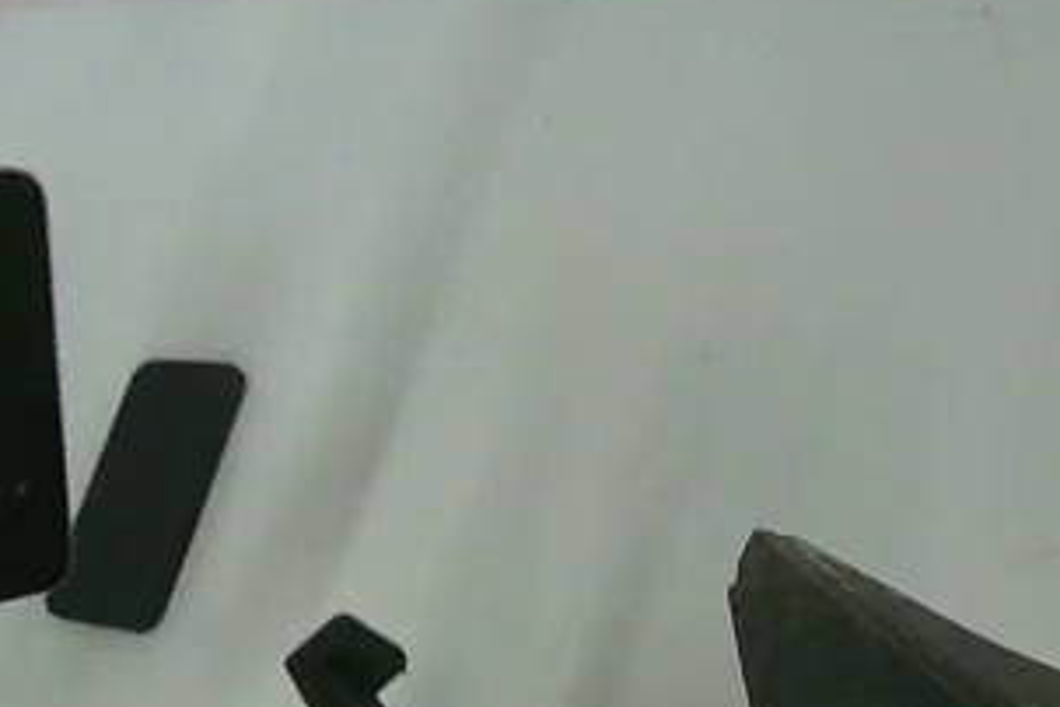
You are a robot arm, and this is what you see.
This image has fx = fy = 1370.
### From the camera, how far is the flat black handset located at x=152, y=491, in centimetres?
70 cm

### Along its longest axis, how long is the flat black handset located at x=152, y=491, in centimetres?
15 cm

